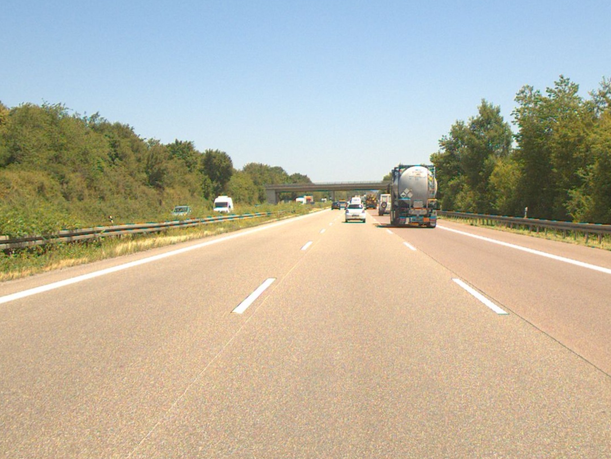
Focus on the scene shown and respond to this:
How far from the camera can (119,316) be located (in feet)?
41.1

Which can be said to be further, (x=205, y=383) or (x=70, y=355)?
(x=70, y=355)

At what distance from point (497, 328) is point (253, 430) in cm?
569

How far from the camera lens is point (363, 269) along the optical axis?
68.9ft

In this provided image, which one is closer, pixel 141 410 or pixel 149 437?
pixel 149 437

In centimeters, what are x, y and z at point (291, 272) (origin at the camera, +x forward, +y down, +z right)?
(2017, 90, -30)

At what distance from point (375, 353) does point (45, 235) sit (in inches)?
641

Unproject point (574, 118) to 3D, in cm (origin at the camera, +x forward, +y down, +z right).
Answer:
(5519, -654, 1667)

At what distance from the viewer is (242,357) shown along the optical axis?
30.0ft

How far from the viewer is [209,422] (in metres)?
6.49

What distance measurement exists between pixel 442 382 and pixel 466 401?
0.72m

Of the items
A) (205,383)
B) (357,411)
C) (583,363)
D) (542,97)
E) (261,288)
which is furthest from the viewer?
(542,97)

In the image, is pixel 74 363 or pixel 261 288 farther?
pixel 261 288

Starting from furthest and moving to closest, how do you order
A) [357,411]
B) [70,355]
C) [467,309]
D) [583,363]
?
[467,309]
[70,355]
[583,363]
[357,411]

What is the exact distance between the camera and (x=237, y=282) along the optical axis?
17.6m

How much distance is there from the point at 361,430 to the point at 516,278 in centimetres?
1280

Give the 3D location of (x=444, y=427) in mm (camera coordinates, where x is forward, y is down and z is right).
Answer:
(6212, 1286, 951)

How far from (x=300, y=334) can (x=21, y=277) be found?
10.5m

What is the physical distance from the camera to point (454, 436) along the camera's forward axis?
6.08m

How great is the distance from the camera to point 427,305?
1353cm

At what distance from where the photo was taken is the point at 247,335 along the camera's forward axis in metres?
10.6

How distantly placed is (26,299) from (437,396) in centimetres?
948

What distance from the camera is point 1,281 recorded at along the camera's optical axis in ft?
60.7
